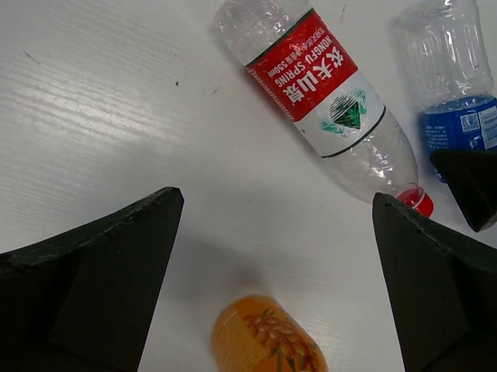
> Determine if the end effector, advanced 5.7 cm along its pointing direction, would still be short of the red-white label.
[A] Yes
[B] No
[A]
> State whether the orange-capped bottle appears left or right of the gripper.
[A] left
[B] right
[A]
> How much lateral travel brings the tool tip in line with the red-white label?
1.2 cm to the right
